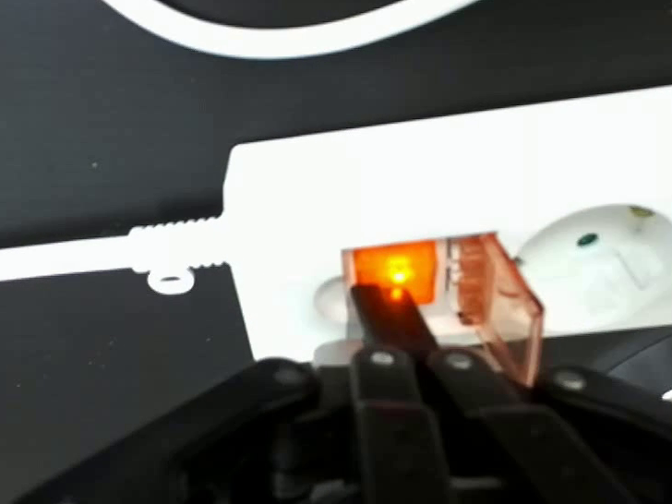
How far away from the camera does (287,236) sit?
0.536 feet

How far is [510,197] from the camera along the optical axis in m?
0.17

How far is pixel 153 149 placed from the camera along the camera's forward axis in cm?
18.1

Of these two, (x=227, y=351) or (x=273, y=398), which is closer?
(x=273, y=398)

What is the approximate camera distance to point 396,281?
171 millimetres

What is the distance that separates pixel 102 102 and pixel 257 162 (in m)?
0.04

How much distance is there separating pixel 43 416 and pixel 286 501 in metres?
0.17

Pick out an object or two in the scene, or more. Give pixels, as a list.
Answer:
- long white plastic extension cable (479, 175)

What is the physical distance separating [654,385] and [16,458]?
9.64 inches

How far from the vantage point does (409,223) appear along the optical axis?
0.536 feet

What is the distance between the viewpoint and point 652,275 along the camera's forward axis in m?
0.18

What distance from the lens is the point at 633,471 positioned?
4.58 inches

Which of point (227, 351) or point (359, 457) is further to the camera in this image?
point (227, 351)

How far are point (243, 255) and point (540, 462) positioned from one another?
0.09 m

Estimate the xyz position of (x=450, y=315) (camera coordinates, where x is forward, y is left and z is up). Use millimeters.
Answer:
(175, -29, -16)

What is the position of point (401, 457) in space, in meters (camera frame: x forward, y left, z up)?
(0.094, -0.009, -0.028)

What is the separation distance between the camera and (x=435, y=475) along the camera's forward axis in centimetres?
9.0

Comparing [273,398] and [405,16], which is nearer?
[273,398]
